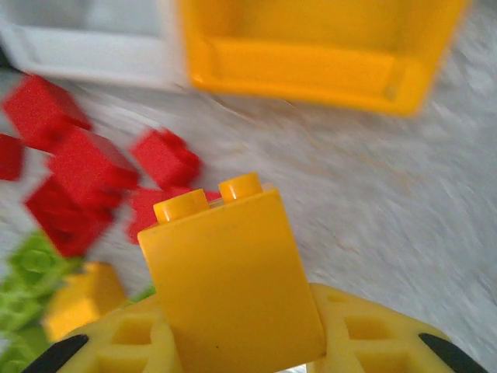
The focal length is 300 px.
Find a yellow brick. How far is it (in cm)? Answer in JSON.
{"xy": [234, 291], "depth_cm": 6.6}
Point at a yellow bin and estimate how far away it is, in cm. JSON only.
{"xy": [366, 54], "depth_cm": 13.8}
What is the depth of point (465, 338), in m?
0.155
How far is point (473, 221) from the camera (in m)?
0.161
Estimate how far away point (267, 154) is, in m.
0.188
